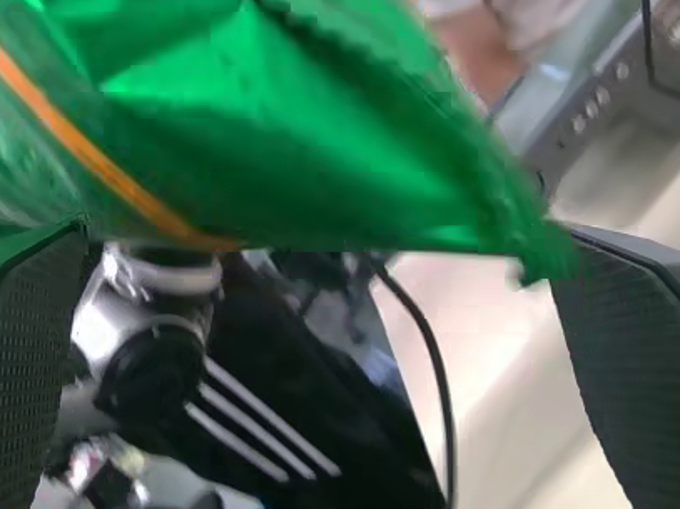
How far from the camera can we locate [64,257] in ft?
0.284

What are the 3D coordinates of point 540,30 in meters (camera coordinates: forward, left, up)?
(0.926, -0.278, 0.312)

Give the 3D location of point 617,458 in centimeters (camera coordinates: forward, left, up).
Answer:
(9.1, -3.5, -2.6)

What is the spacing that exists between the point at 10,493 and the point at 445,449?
33.4cm

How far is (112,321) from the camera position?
0.334 m

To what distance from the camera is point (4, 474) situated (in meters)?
0.069

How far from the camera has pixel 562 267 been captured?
0.094 m

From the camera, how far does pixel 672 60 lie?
0.403 meters

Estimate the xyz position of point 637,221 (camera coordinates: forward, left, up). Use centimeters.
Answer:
(40.5, -17.2, 2.1)

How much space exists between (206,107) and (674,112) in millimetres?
399

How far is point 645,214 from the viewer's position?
40.2 centimetres

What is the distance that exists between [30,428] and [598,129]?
1.281 ft

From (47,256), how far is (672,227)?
0.366m

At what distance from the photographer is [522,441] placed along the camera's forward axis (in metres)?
0.355

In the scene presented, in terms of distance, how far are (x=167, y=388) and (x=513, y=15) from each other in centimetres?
77.6

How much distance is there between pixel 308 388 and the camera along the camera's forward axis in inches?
32.48

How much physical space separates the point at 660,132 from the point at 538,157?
7.7cm

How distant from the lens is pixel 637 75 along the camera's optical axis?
401 mm
